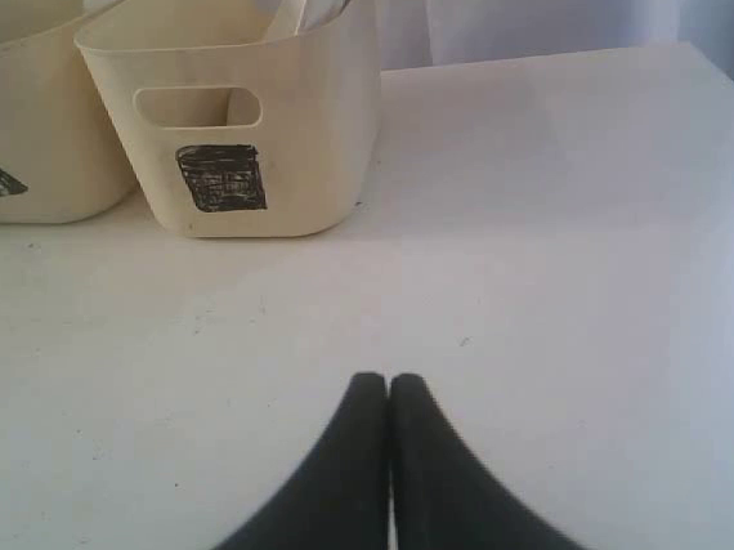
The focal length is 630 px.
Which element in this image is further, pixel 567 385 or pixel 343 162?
pixel 343 162

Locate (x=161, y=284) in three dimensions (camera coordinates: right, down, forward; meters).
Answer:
(-0.136, 0.006, 0.425)

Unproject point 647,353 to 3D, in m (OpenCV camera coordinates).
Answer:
(0.142, 0.040, 0.324)

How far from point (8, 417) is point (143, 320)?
0.087m

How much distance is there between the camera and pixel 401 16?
700 mm

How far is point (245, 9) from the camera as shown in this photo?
1.898 feet

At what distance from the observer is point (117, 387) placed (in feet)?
1.154

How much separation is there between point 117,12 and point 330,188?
201 mm

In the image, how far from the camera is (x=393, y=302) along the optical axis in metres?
0.381

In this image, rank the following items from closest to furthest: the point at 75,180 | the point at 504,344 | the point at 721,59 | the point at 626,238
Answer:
the point at 504,344 < the point at 626,238 < the point at 75,180 < the point at 721,59

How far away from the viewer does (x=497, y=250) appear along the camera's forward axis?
1.340 ft

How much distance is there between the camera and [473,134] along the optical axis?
1.793 feet

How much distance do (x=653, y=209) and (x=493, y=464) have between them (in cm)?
23.3

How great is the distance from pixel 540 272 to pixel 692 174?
0.161m

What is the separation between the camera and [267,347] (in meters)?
0.363

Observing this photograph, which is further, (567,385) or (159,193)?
(159,193)

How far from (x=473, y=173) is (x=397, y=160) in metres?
0.069

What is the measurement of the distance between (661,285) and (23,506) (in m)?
0.345

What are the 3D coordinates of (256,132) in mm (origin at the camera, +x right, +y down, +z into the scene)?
(-69, -89, 395)

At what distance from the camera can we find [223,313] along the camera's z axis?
392 millimetres

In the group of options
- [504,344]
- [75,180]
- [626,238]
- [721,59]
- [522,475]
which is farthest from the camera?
[721,59]

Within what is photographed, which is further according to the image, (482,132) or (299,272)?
(482,132)

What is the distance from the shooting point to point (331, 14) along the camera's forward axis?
37.3 cm
